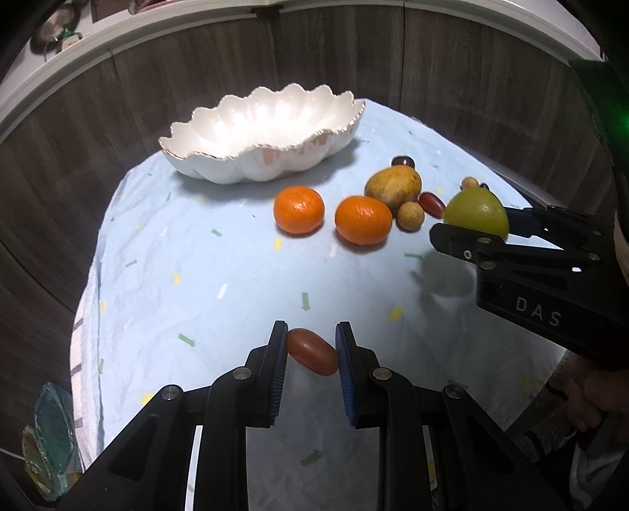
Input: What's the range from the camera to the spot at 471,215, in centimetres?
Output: ~12 cm.
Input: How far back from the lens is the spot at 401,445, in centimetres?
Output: ~4 cm.
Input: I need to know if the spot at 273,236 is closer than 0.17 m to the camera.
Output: No.
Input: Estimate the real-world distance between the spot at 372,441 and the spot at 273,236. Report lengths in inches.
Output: ~7 in.
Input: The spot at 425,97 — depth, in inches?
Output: ~15 in.
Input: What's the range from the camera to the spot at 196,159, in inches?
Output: ~8 in.
